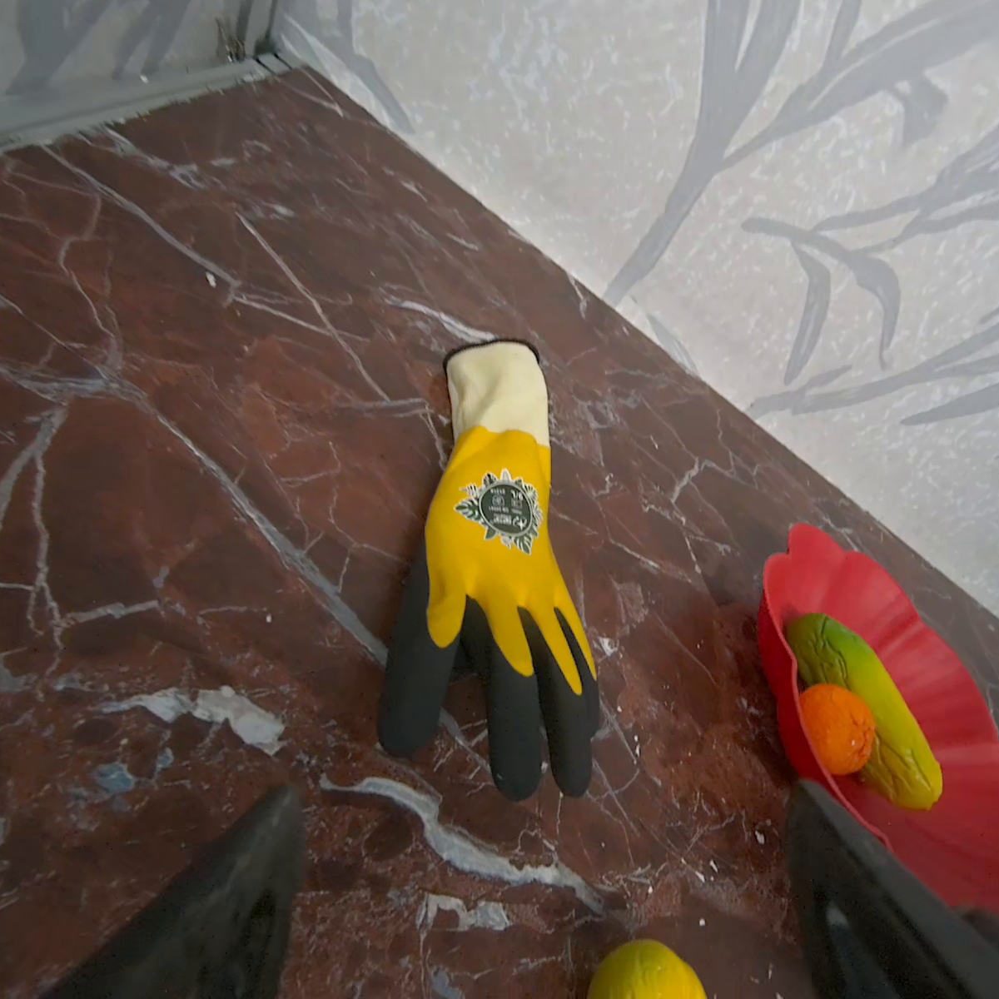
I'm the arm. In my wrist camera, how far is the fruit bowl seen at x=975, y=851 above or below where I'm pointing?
10.5 inches down
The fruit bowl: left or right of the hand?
right
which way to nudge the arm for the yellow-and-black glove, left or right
left
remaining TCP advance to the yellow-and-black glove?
about 5.1 inches
